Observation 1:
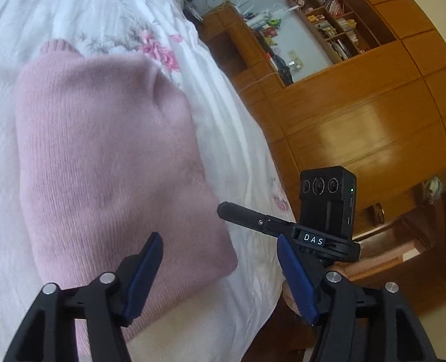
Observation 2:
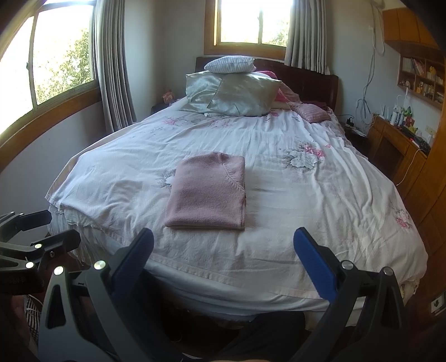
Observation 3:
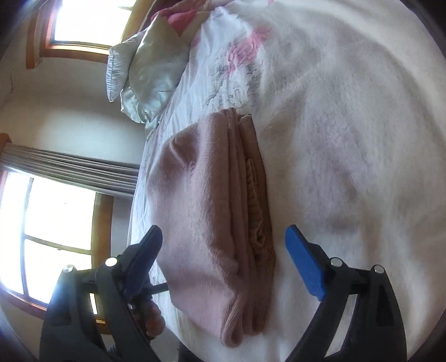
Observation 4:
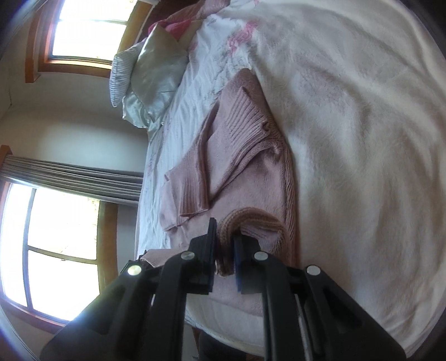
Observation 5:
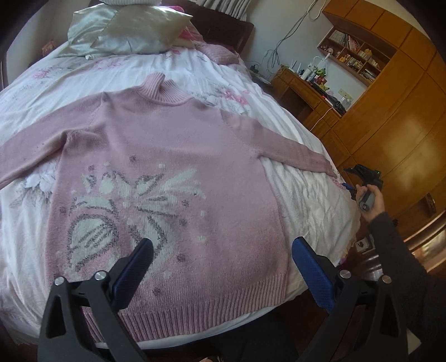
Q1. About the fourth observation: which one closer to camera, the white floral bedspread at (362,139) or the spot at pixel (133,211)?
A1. Should be the white floral bedspread at (362,139).

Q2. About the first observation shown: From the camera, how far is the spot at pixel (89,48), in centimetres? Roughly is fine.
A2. I'd say 21 cm.

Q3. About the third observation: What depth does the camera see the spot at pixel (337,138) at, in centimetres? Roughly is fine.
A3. About 10 cm.

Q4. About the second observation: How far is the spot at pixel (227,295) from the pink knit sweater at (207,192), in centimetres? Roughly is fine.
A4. ~28 cm

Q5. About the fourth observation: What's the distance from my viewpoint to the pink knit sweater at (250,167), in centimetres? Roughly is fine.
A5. Looks like 22 cm.

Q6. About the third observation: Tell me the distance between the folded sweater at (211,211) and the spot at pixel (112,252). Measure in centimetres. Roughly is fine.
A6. It comes to 161 cm.

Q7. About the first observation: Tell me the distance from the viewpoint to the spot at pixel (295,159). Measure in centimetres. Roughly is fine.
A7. Depth: 162 cm.

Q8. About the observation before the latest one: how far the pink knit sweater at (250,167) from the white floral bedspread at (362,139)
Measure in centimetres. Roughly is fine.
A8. Estimated: 14 cm.

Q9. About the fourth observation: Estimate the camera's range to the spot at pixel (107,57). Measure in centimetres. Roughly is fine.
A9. Around 123 cm.

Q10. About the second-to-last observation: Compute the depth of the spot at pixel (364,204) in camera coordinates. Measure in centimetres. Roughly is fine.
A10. Estimated at 10 cm.

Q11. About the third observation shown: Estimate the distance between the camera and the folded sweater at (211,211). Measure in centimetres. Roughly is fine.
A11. Its depth is about 15 cm.

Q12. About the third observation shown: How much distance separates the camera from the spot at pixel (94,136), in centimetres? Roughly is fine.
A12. 147 cm, roughly.

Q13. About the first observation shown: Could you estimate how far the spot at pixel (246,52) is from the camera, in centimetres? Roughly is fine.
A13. The spot at pixel (246,52) sits about 166 cm away.

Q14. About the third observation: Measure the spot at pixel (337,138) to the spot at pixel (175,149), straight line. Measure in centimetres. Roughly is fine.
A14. Approximately 18 cm.

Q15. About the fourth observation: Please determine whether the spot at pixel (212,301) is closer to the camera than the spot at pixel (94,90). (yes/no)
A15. Yes.

